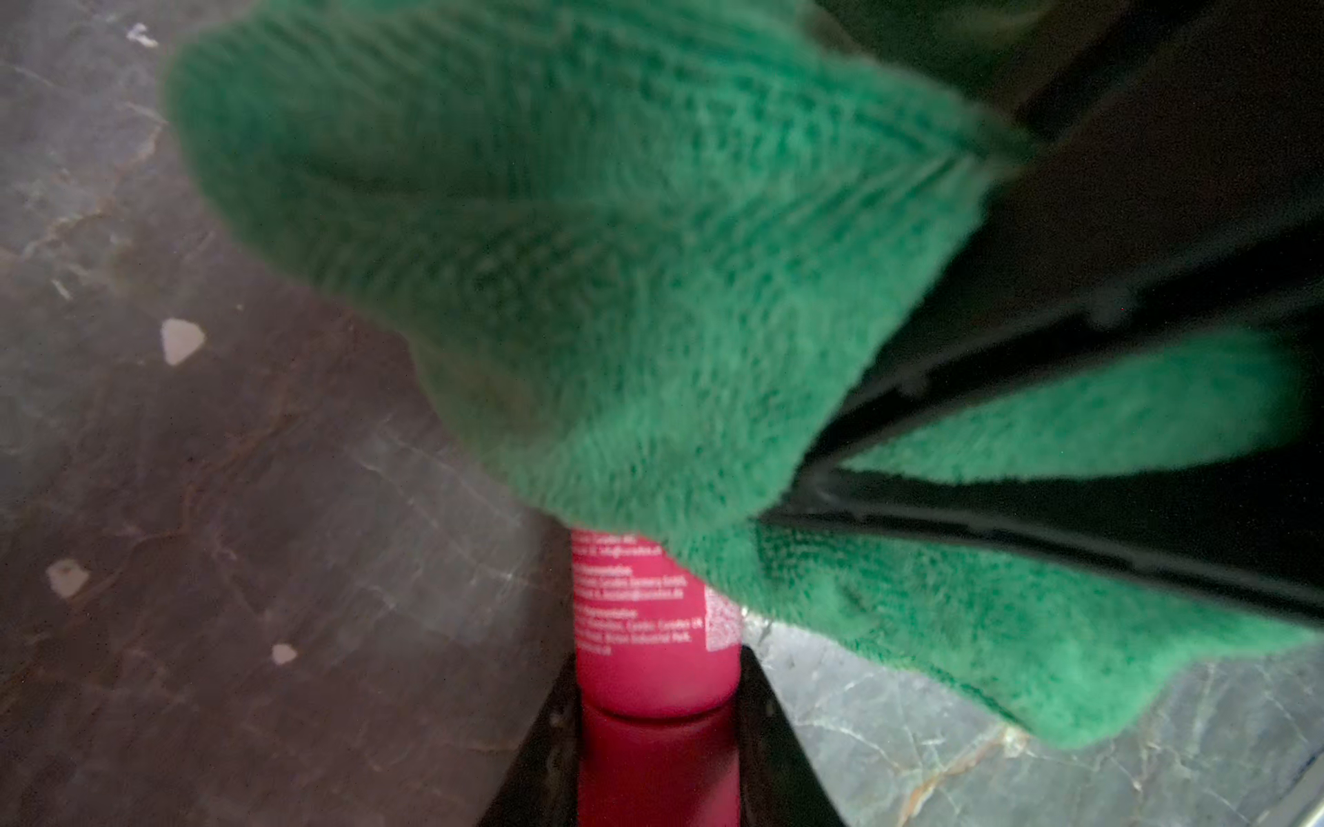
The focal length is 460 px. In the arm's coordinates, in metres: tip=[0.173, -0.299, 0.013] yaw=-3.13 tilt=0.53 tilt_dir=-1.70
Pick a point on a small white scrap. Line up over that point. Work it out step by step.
Small white scrap: at (181, 334)
Going straight down, the gripper lands at: (658, 672)
Error right in the image ≈ -0.098 m
Error up in the image ≈ 0.066 m
Image right, in the arm's axes = (cos(yaw), sin(yaw)) = (cos(-3.13), sin(-3.13)) = (-1.000, -0.012)
Image up, in the arm's axes = (-sin(yaw), cos(yaw)) = (0.012, -1.000)
Move = error right * image right + error up * image up = -0.098 * (-1.000, -0.012) + 0.066 * (0.012, -1.000) = (0.099, -0.065) m
Goal = tip + move = (0.173, -0.299) + (0.099, -0.065) = (0.272, -0.364) m
Length of the move = sqrt(0.099^2 + (-0.065)^2) = 0.118 m
Lined up already (within 0.02 m)? 0.118 >= 0.02, so no
